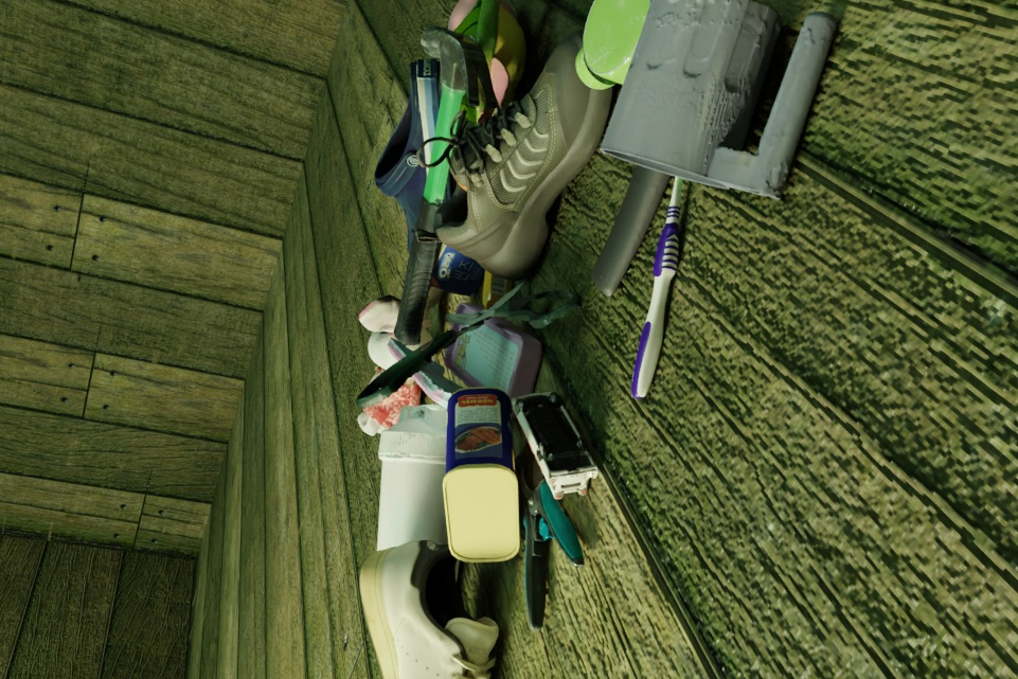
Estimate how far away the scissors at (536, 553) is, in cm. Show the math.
Opposite edges: (530, 455), (535, 630)
Real size across the view ~ 13.3 cm
Size in pixels = sqrt((535 - 530)**2 + (630 - 455)**2) = 175 px
Focal length ~ 970 px
Depth = focal length * real size / size in pixels = 970 * 13.3 / 175 = 73.7 cm
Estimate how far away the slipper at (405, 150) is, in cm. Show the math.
Opposite edges: (438, 64), (408, 231)
Real size across the view ~ 19.7 cm
Size in pixels = sqrt((438 - 408)**2 + (231 - 64)**2) = 170 px
Depth = focal length * real size / size in pixels = 970 * 19.7 / 170 = 112.4 cm
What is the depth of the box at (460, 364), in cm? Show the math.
Opposite edges: (394, 361), (533, 332)
Real size across the view ~ 13.5 cm
Size in pixels = sqrt((533 - 394)**2 + (361 - 332)**2) = 142 px
Depth = focal length * real size / size in pixels = 970 * 13.5 / 142 = 92.2 cm
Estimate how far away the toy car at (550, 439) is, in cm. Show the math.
Opposite edges: (532, 394), (582, 495)
Real size across the view ~ 8.6 cm
Size in pixels = sqrt((582 - 532)**2 + (495 - 394)**2) = 113 px
Depth = focal length * real size / size in pixels = 970 * 8.6 / 113 = 73.8 cm
